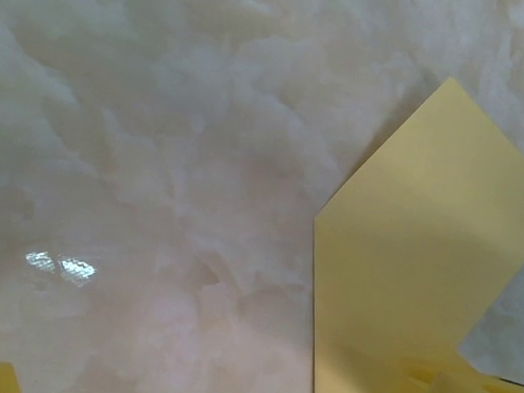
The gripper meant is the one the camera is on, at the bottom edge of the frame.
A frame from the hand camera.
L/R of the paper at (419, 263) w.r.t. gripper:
right
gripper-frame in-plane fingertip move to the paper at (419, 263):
right: 10.2 cm, down: 3.7 cm
